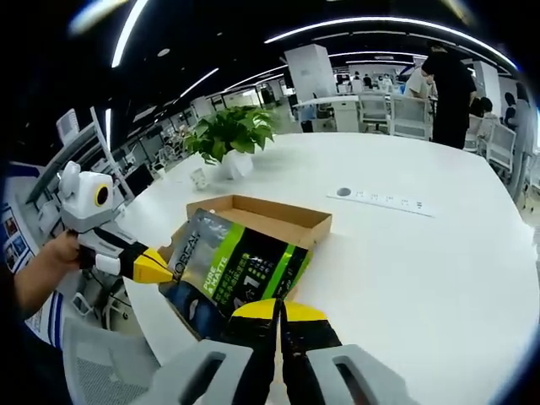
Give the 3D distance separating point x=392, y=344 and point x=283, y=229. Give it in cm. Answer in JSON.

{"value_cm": 30.5}

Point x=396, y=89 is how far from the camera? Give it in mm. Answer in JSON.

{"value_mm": 3298}

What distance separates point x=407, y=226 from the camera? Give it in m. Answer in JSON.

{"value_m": 0.314}

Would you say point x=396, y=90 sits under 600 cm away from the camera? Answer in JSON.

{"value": true}

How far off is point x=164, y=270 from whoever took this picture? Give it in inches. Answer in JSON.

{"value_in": 6.4}

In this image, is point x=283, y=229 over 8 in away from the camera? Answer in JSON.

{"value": true}

